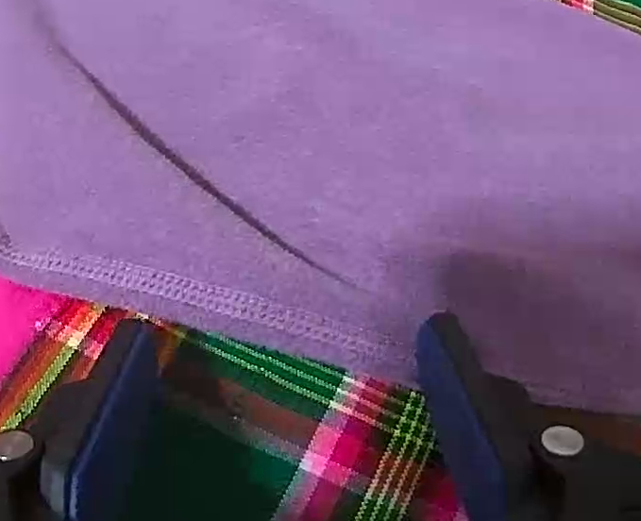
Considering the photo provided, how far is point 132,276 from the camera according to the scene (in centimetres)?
13.3

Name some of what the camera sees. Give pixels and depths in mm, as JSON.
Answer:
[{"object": "soft purple knit garment", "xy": [295, 103], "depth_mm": 165}]

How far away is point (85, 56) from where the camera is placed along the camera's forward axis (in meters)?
0.173

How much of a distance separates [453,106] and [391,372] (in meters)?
0.084

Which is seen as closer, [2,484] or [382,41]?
[2,484]

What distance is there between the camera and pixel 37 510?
0.221 feet

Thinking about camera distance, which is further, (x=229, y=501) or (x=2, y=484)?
(x=229, y=501)

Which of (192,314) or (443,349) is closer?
(443,349)

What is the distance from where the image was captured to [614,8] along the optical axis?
0.222m

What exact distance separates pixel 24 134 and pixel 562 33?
0.185 m

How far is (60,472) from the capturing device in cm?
7.0

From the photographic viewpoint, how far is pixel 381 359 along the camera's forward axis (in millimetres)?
129

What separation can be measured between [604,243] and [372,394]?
0.243ft

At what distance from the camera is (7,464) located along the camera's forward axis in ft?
0.230

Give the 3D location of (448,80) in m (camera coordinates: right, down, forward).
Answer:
(0.041, -0.055, 0.172)

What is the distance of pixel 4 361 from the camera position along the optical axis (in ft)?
0.406

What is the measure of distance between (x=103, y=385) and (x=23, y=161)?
88 mm

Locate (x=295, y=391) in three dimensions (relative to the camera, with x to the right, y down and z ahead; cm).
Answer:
(-0.5, 2.9, 12.7)
